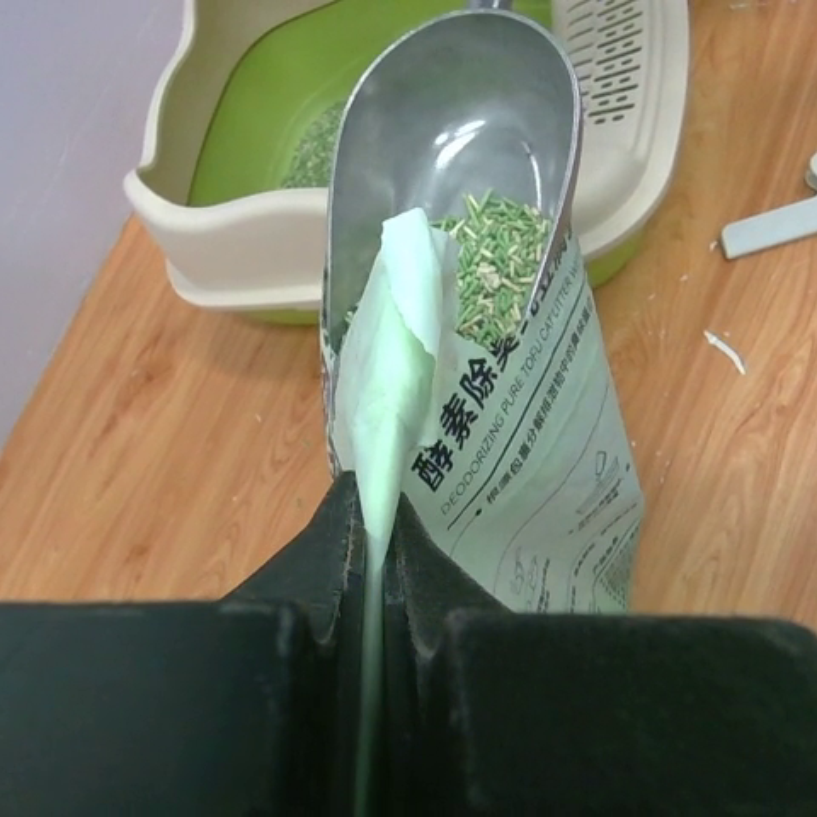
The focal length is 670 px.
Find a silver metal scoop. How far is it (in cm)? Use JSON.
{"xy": [463, 109], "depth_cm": 21.5}
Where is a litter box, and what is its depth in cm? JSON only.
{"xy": [256, 68], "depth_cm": 56.1}
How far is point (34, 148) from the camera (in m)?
0.611
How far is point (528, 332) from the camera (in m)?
0.187
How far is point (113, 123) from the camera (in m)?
0.664
